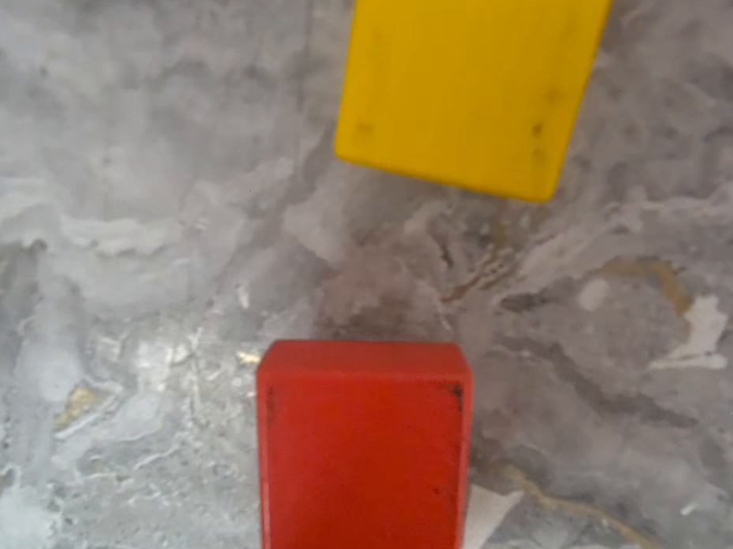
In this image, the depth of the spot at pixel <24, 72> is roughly 8.6 centimetres.
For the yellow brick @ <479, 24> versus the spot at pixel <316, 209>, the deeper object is the spot at pixel <316, 209>.
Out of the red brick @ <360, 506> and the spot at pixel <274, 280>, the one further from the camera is the spot at pixel <274, 280>.
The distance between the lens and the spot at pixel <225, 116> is 8.5 centimetres.
